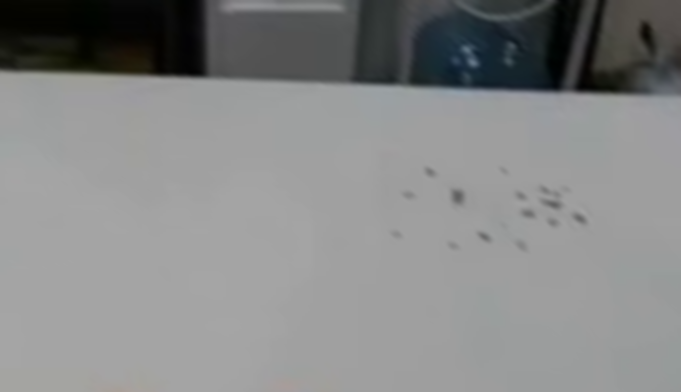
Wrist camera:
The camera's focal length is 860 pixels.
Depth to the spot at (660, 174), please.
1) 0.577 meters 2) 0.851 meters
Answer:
1
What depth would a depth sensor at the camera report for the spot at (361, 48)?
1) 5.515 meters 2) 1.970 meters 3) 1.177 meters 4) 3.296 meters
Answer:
2
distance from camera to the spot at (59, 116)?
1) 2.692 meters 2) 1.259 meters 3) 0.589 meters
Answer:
3
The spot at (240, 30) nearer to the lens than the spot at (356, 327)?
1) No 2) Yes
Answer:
1
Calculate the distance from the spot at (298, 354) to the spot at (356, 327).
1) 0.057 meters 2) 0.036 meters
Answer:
2
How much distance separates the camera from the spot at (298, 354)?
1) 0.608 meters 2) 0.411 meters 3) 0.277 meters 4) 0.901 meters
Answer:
2
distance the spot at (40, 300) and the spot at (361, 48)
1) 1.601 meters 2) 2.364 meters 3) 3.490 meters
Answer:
1
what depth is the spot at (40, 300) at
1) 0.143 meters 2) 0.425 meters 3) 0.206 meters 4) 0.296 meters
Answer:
2
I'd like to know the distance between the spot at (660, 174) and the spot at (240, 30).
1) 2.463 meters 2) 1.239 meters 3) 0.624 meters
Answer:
2
